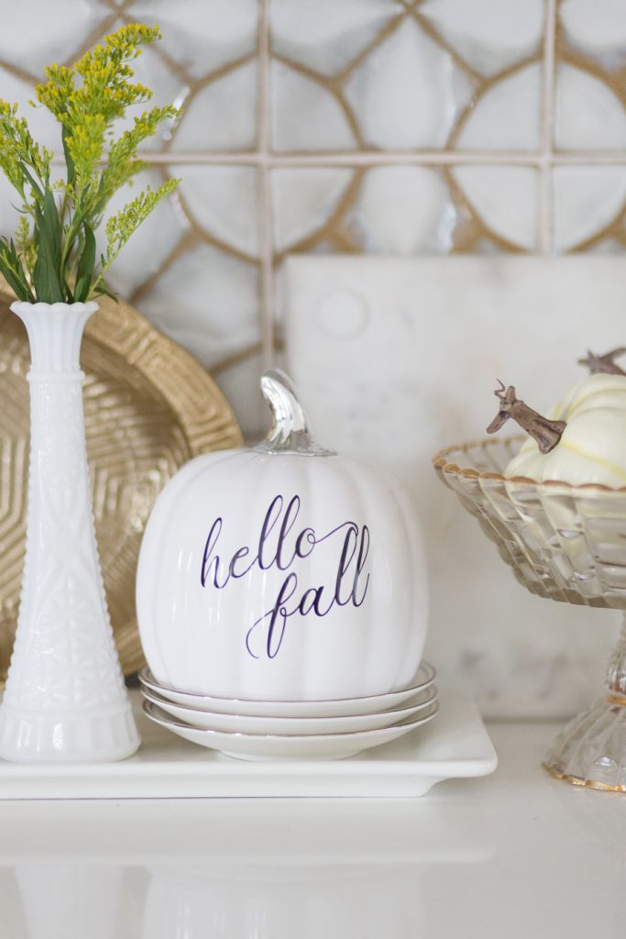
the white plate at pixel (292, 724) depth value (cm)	88.5
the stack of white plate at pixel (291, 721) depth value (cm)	88.3
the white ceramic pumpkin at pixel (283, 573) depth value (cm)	87.9
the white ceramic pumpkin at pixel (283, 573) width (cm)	14.6
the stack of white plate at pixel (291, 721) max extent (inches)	5.7
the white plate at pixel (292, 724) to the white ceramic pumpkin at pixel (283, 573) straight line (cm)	7.7
